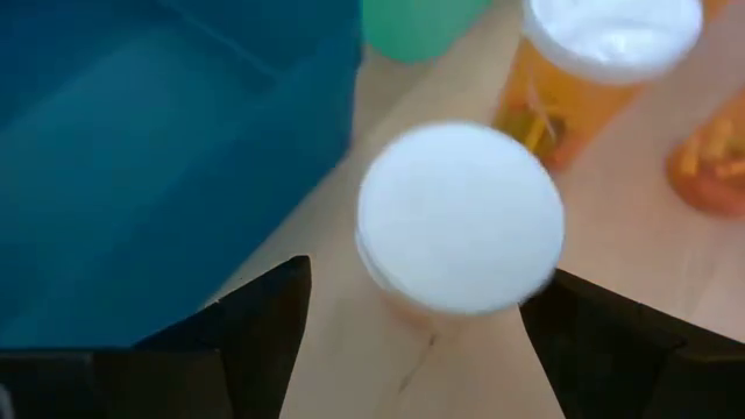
- the white cap at <461, 210> observed depth: 8.8 cm
- the teal bin at <412, 27> distance from lens: 16.6 cm
- the blue bin at <177, 99> camera distance: 18.7 cm
- the white cap at <461, 210> width: 4.8 cm
